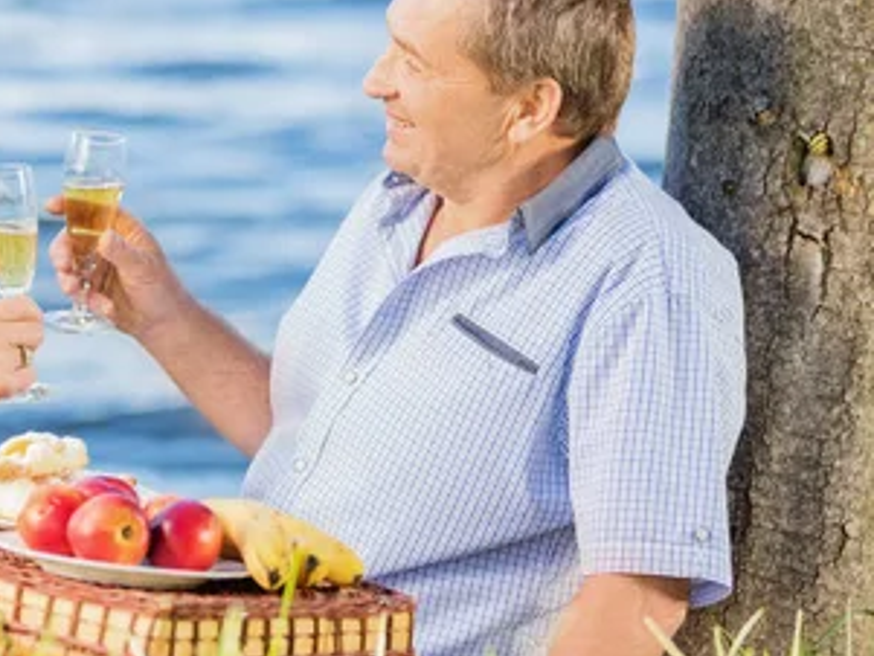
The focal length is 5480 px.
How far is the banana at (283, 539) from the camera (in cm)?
742.7
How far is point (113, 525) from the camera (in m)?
7.348
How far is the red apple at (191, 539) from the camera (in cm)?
741.2
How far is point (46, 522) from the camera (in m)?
7.566
